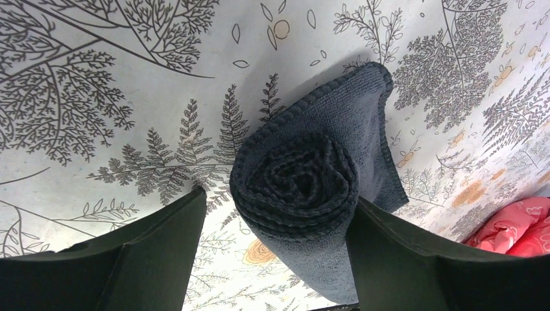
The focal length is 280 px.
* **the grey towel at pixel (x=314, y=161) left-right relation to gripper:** right
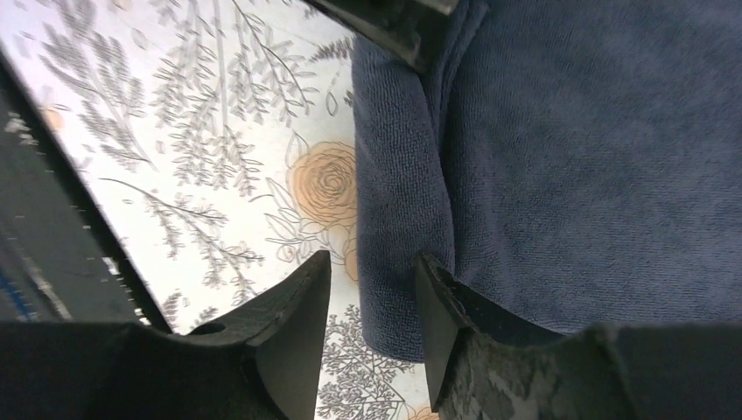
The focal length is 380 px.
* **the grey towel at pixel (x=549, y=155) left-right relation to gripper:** right
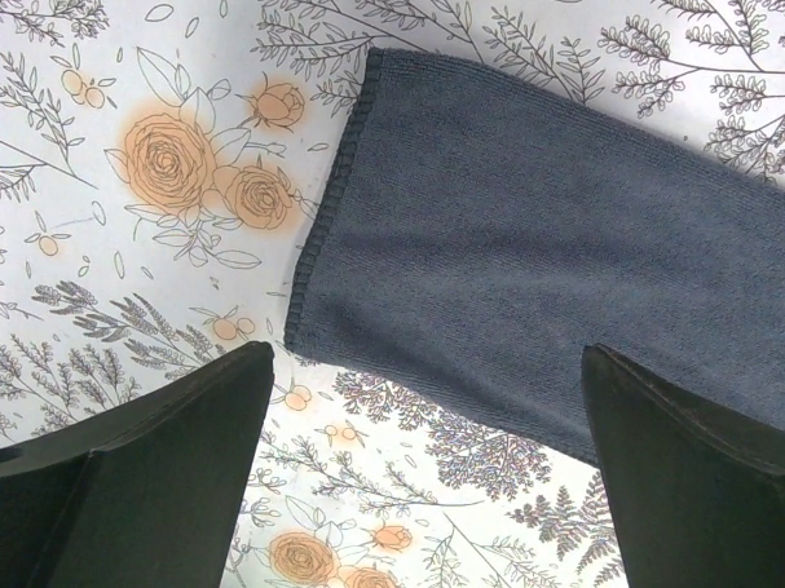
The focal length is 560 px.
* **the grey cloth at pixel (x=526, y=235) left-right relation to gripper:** right
